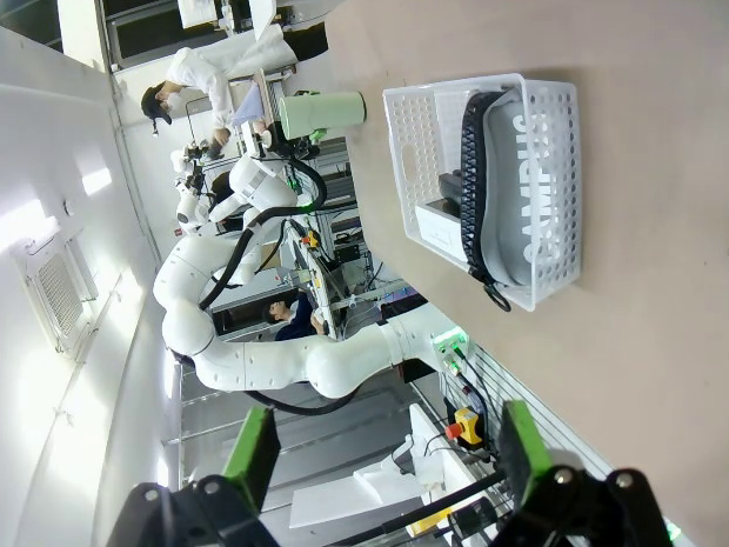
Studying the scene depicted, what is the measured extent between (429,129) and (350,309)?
2.227 m

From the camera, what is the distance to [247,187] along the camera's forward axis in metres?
0.989

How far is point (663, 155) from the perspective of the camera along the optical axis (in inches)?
10.27

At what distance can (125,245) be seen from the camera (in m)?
4.266

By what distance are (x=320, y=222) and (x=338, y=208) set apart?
0.124m

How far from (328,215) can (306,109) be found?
4.946ft

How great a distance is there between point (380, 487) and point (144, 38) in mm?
5809

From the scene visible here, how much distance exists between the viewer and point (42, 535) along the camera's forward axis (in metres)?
1.356

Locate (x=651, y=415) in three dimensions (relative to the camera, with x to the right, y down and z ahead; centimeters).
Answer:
(28.3, 13.8, 33.4)

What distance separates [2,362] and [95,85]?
375.0cm

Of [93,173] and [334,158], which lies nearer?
[334,158]

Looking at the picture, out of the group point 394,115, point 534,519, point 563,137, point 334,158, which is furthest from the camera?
point 334,158

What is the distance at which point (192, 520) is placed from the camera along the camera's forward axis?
8.3cm

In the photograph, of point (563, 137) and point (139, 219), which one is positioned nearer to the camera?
point (563, 137)

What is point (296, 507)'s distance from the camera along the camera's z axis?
3.605ft

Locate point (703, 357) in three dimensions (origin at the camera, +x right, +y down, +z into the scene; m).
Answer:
(0.278, 0.067, 0.264)

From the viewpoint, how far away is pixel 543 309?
476 mm

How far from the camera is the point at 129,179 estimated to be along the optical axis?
16.161 feet

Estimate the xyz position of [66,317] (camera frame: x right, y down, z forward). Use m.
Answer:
(-2.073, 0.289, 2.433)

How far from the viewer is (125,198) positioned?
182.15 inches

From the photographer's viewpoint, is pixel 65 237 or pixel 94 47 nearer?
pixel 65 237

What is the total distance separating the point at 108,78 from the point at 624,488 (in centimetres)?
608.2

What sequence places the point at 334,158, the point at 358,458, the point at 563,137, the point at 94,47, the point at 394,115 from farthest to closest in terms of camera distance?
the point at 94,47
the point at 358,458
the point at 334,158
the point at 394,115
the point at 563,137
